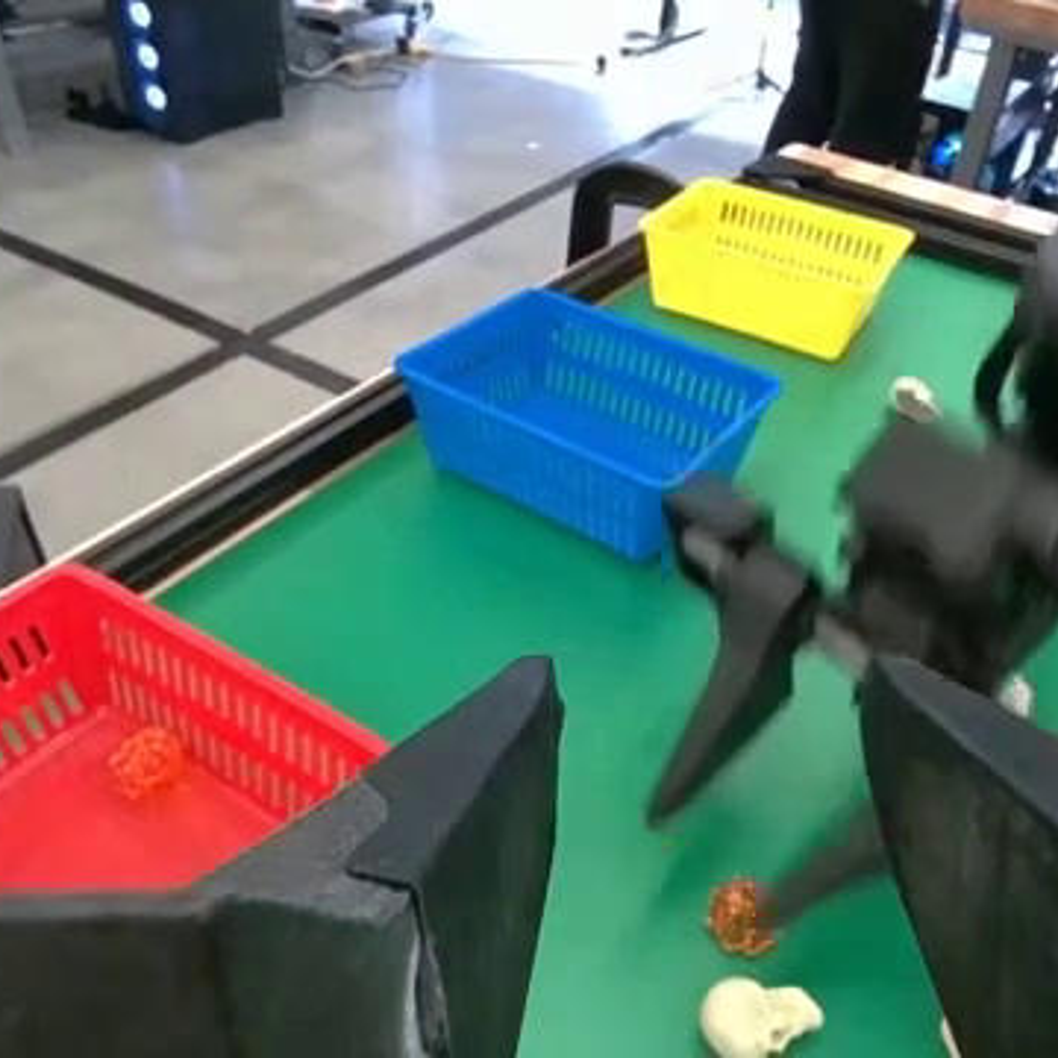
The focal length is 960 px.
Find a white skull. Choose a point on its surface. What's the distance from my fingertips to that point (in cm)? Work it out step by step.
Where the fingertips would meet: at (711, 703), depth ≈ 11.0 cm
White skull: at (753, 1015), depth ≈ 26.3 cm
Ahead = object depth - fingertip depth = 26.3 - 11.0 = 15.3 cm
Right of the fingertips ≈ 2.6 cm
Down from the fingertips ≈ 11.4 cm
Total distance = √(ahead² + right² + down²) = √(15.3² + 2.6² + 11.4²) = 19.3 cm
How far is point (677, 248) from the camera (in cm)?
59.6
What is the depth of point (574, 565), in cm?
42.2
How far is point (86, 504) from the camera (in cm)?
153.6
